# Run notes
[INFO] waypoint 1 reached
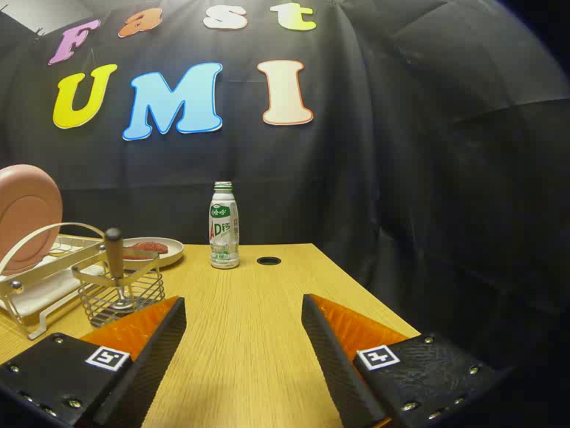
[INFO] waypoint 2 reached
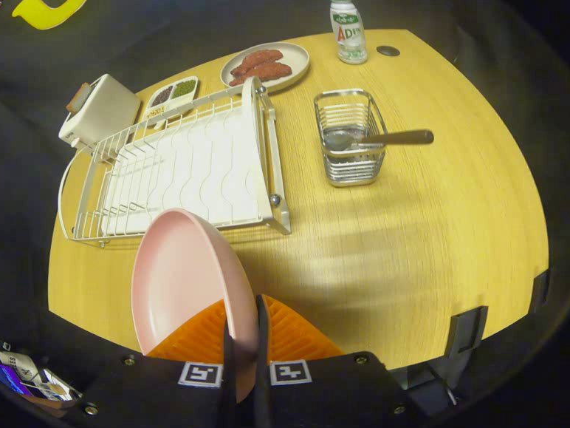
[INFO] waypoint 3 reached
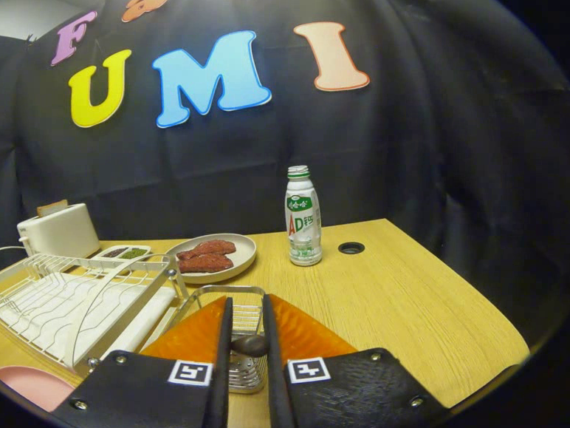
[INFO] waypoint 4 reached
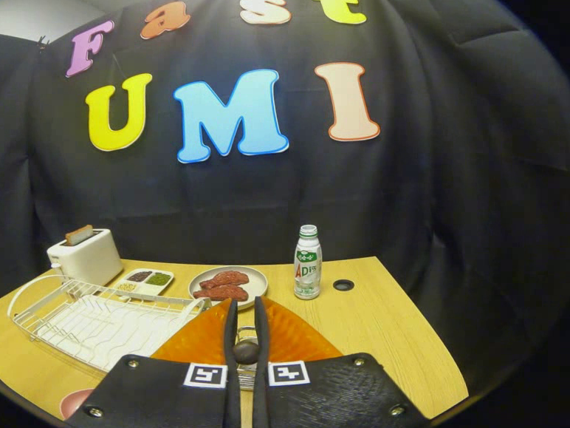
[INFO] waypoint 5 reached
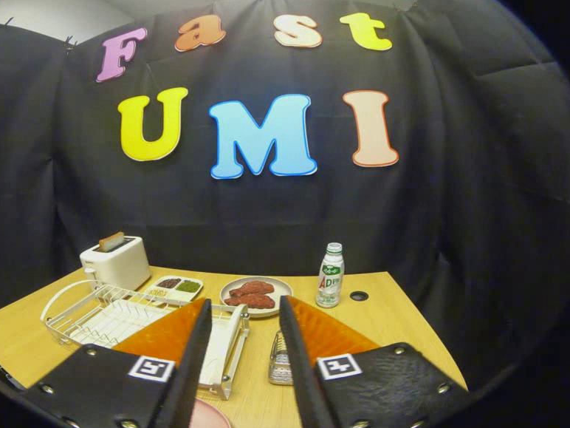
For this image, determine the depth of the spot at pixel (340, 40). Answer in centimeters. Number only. 66.4
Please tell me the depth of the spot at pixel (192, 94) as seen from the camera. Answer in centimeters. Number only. 70.9
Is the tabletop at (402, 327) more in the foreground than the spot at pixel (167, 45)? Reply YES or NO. YES
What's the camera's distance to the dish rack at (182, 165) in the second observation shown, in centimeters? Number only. 39.3
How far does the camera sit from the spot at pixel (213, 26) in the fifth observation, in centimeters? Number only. 64.9
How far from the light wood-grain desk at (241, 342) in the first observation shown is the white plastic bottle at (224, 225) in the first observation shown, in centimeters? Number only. 27.6
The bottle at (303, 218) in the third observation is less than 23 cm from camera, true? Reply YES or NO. NO
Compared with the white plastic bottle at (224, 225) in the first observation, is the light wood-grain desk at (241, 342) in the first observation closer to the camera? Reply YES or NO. YES
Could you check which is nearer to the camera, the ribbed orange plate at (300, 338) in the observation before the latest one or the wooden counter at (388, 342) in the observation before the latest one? ribbed orange plate
